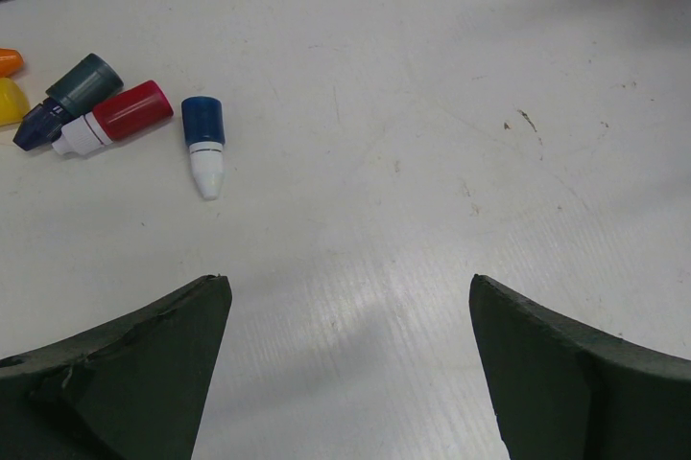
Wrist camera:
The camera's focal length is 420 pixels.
fingertips to the ribbed white cap at [205, 150] under 7 centimetres? (Y/N) N
fingertips to the blue-capped marker at [202, 120] under 7 centimetres? (Y/N) N
